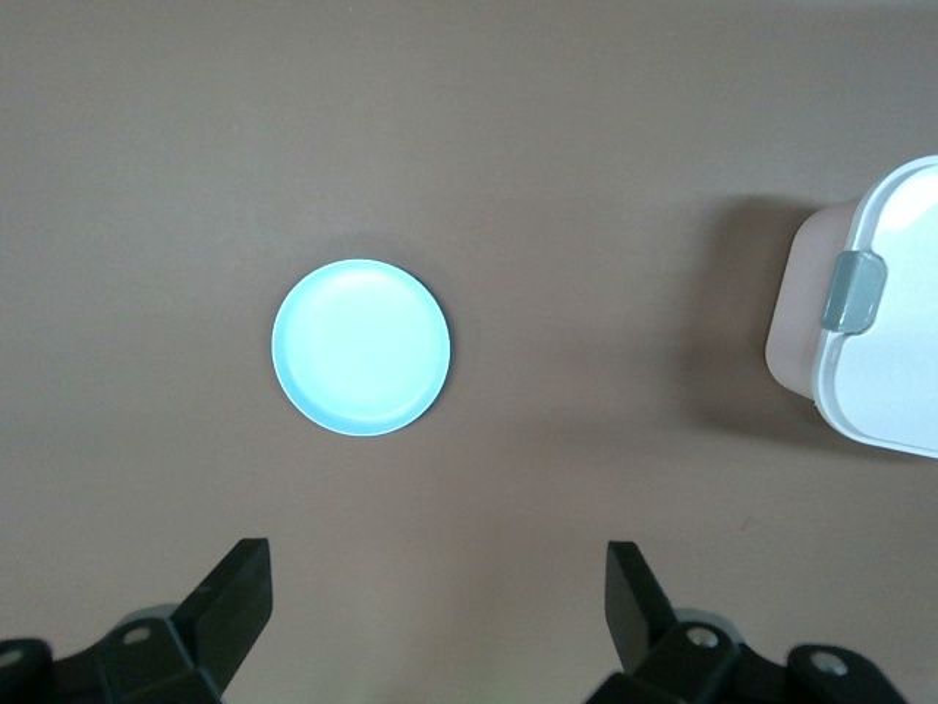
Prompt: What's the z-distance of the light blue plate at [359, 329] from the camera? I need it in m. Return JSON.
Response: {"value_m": 0.602}

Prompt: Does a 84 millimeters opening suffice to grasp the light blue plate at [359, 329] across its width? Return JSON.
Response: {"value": false}

